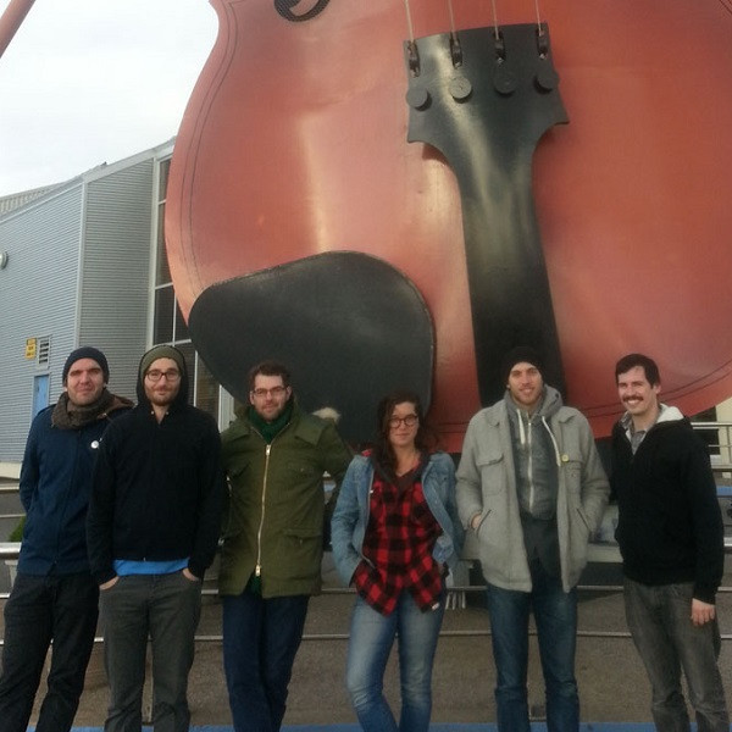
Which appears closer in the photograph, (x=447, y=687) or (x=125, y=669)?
(x=125, y=669)

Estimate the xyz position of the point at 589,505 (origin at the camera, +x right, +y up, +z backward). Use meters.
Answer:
(0.54, -0.34, -1.80)

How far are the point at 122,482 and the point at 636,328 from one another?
136 centimetres

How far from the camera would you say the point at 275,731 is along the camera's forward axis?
71.8 inches

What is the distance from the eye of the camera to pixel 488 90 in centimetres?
189

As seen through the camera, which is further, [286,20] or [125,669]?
[286,20]

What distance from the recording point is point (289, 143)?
2.31 meters

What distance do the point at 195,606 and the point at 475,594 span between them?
2052mm

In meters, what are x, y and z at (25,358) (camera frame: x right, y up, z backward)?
(-5.81, 0.14, -12.63)

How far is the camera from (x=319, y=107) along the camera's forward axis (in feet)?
7.56

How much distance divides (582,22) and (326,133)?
81 cm

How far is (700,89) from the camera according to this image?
6.89ft

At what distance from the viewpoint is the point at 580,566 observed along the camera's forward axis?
5.76 feet

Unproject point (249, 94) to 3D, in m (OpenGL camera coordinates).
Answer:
(-0.38, 0.88, -2.39)

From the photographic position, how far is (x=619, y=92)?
2066 millimetres

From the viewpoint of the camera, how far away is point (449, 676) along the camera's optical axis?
8.78 feet

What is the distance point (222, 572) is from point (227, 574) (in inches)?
0.9

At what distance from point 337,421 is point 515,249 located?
655 mm

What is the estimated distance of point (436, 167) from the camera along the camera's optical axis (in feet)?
6.69

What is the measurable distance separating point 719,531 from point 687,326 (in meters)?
0.57

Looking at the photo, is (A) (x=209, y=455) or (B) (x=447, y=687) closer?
(A) (x=209, y=455)
